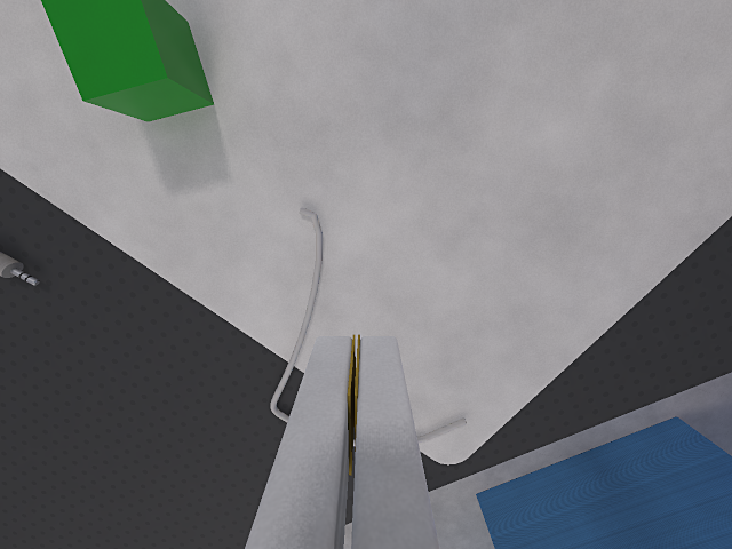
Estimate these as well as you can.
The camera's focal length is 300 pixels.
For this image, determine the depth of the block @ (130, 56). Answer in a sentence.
I'd estimate 0.114 m.
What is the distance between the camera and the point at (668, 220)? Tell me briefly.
Somewhere near 0.162 m.
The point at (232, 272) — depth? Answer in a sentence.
The point at (232, 272) sits about 0.172 m away.
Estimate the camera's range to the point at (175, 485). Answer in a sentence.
I'd say 0.214 m.
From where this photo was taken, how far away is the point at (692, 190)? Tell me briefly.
Around 0.157 m.
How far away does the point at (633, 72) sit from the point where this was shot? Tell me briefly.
0.144 m from the camera.
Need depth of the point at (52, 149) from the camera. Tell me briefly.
Close to 0.157 m.
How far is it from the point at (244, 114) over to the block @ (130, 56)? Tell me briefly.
Close to 0.047 m.
